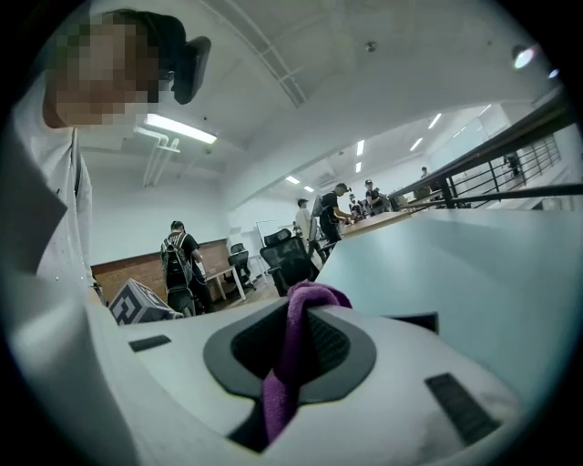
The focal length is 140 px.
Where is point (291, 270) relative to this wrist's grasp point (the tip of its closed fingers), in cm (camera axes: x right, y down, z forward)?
(0.2, 38.6, 130.9)

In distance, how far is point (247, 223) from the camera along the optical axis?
411.1 centimetres

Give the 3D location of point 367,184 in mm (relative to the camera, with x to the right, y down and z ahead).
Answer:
(1789, -1078, 2939)

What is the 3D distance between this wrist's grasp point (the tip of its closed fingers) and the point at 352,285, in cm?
31.5

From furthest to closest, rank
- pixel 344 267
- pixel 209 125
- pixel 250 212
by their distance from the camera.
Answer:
pixel 250 212
pixel 209 125
pixel 344 267

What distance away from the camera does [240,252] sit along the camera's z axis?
2.800 meters

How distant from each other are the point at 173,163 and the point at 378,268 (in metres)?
3.695

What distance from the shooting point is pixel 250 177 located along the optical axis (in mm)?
3030

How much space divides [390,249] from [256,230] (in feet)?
13.737

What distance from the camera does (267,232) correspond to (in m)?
4.617

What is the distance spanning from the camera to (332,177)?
18.114ft

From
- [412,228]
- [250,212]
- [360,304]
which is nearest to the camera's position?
[360,304]

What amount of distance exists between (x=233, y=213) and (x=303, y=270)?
10.176 feet

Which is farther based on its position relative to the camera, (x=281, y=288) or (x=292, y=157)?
(x=292, y=157)

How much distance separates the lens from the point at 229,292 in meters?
2.973

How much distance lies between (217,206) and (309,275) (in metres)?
3.116

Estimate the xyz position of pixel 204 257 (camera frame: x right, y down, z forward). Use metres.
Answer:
(-2.003, 0.632, 2.781)

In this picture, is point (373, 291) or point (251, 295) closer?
point (373, 291)

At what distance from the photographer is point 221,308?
7.490 feet

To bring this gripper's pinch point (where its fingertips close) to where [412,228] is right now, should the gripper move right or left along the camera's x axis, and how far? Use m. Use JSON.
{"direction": "right", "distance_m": 0.658}

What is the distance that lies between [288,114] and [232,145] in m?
1.363

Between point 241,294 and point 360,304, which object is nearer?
point 360,304

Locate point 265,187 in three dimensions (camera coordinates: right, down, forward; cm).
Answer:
(-59.7, -94.5, 293.6)

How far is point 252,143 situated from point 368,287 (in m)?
3.517

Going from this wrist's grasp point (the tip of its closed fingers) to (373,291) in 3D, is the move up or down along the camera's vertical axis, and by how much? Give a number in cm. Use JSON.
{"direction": "down", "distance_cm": 9.4}

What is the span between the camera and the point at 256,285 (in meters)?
3.325

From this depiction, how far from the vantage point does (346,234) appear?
1505 millimetres
